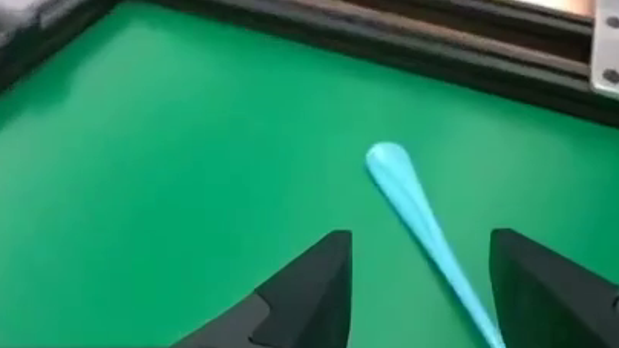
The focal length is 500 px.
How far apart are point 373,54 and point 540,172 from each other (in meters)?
0.11

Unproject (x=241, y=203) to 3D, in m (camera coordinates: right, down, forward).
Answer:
(-0.028, 0.012, 0.218)

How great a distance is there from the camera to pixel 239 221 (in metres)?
0.21

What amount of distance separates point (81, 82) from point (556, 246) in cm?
24.5

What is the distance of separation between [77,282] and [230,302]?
58 mm

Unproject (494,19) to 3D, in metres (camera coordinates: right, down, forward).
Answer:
(0.108, -0.090, 0.277)

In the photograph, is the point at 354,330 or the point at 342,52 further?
the point at 342,52

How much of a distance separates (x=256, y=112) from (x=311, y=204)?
0.07 m

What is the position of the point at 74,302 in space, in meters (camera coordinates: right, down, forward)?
(-0.084, 0.047, 0.193)

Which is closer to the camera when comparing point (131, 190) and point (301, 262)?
point (301, 262)

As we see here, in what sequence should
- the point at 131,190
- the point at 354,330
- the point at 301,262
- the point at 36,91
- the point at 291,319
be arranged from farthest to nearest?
the point at 36,91 → the point at 131,190 → the point at 354,330 → the point at 301,262 → the point at 291,319

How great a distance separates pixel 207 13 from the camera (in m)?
0.31

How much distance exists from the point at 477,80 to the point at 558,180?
0.07 metres

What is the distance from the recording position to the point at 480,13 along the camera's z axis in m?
0.28

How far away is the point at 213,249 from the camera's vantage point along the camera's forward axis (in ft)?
0.67

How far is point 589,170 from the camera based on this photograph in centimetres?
21.5

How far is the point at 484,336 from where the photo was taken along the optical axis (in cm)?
16.8

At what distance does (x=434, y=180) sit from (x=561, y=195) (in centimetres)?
5.7

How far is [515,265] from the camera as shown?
0.275ft

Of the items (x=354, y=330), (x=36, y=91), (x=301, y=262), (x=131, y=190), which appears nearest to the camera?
(x=301, y=262)

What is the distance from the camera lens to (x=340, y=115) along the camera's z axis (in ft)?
0.81

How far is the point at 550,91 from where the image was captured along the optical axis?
23.8 centimetres
